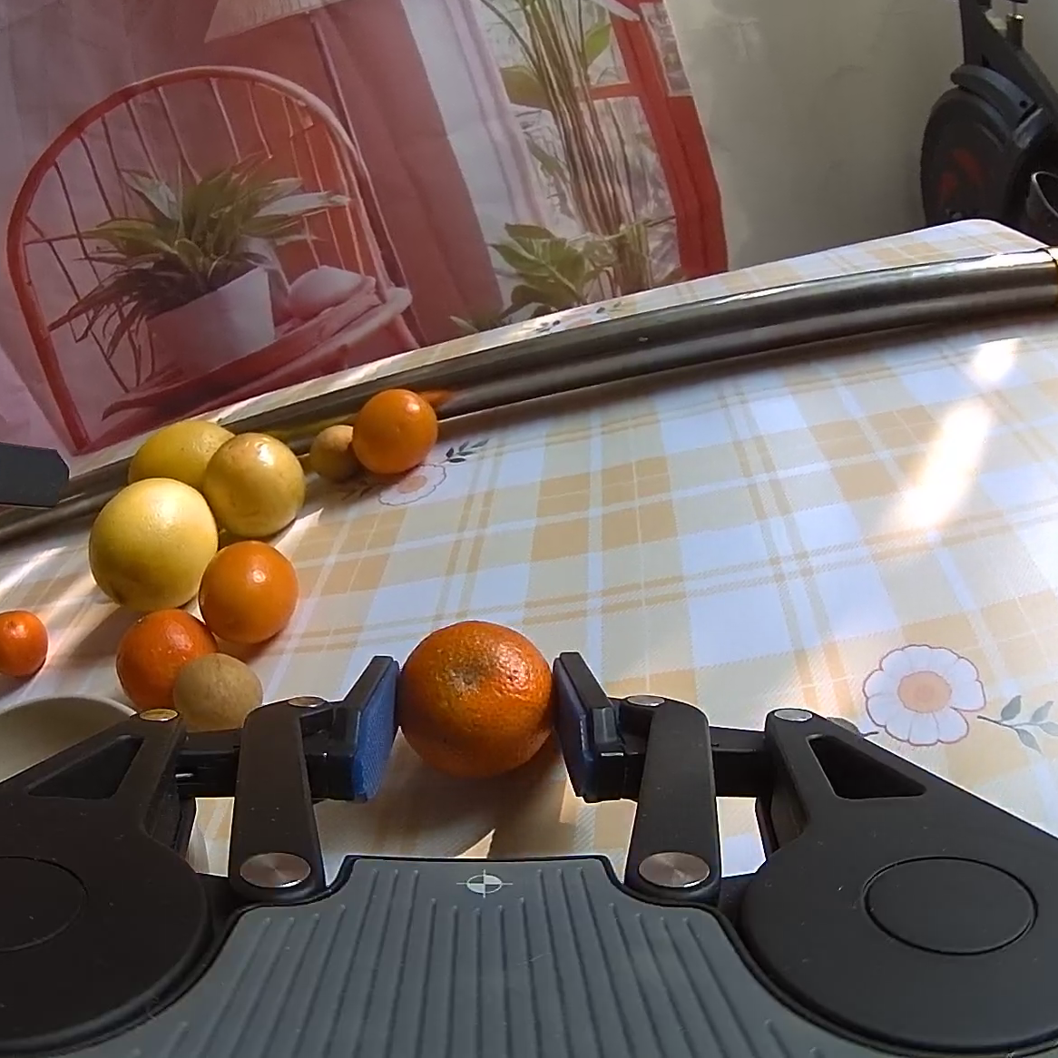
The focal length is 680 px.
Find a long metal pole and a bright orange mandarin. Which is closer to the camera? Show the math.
Long metal pole: pixel (958, 289), depth: about 23.6 cm
Bright orange mandarin: pixel (474, 691), depth: about 12.2 cm
Comparison: 12.2 < 23.6
Closer: bright orange mandarin
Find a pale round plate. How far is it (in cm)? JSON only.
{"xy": [31, 732], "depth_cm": 18.8}
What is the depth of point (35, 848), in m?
0.052
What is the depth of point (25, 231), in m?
0.531
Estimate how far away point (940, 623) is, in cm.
13.9
